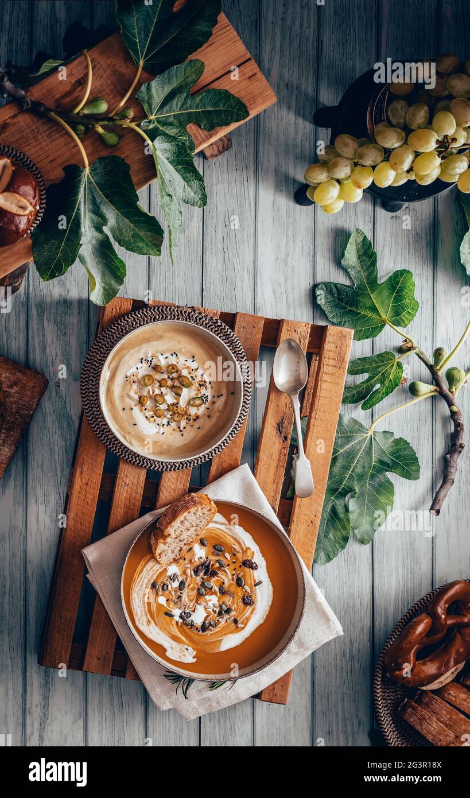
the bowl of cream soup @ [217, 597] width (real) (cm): 17.8
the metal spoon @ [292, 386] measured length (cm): 16.4
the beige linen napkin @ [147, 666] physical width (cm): 22.5
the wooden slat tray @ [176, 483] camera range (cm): 80.9
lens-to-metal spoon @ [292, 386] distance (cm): 82.2
